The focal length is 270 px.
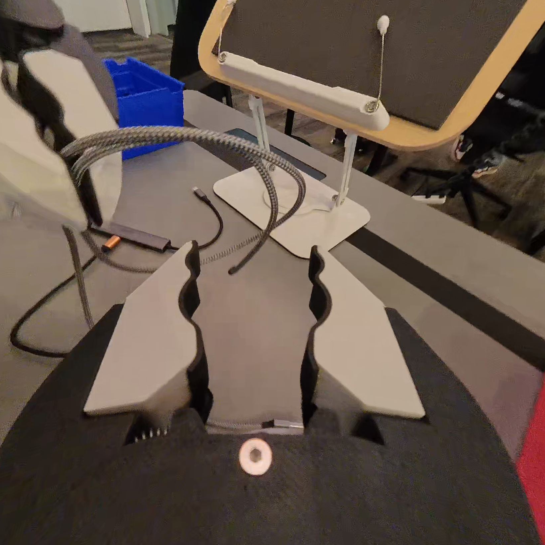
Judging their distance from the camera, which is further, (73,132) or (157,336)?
(73,132)

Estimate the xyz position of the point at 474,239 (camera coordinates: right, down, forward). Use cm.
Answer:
(30.3, -4.9, 42.9)

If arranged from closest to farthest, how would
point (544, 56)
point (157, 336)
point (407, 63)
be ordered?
point (157, 336), point (407, 63), point (544, 56)

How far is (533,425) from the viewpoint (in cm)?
25.4

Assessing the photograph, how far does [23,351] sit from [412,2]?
1.614 ft

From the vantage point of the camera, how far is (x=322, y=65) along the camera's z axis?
283 mm

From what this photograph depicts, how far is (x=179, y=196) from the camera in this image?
16.77 inches

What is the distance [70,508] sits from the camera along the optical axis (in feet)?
0.13

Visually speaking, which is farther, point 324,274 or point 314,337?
point 324,274

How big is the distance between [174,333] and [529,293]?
46.1cm

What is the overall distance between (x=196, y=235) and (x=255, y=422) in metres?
0.25

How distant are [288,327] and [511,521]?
251 millimetres

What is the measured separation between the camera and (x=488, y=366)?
0.29 m

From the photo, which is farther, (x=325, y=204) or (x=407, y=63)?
(x=325, y=204)

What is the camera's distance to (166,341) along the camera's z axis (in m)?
0.07

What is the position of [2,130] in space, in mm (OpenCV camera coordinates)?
(-94, -49, 87)

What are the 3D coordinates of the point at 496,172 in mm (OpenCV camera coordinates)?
(1704, -763, 2185)

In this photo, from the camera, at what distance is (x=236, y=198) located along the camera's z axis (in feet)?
1.41

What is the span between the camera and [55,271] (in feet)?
1.01

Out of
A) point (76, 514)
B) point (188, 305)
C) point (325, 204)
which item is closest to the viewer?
point (76, 514)

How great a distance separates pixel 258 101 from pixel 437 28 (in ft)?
0.65

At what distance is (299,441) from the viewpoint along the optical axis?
0.05 metres

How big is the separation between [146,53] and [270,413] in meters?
4.77
